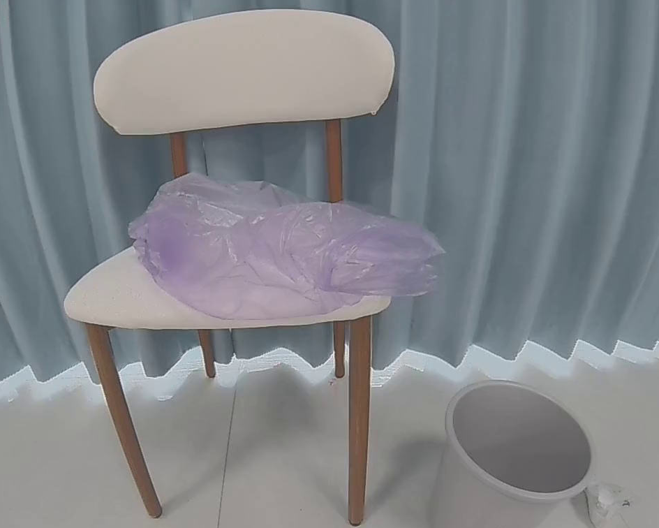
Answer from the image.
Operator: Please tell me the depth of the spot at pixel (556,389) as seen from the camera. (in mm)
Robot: 862 millimetres.
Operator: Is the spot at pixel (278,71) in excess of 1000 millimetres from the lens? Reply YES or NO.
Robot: NO.
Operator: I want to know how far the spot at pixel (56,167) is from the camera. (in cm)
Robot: 64.9 centimetres.
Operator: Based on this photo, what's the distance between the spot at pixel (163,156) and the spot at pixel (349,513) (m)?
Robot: 0.775 metres.
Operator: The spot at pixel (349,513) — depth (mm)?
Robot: 503 millimetres.
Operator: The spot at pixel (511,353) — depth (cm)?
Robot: 92.7 centimetres.
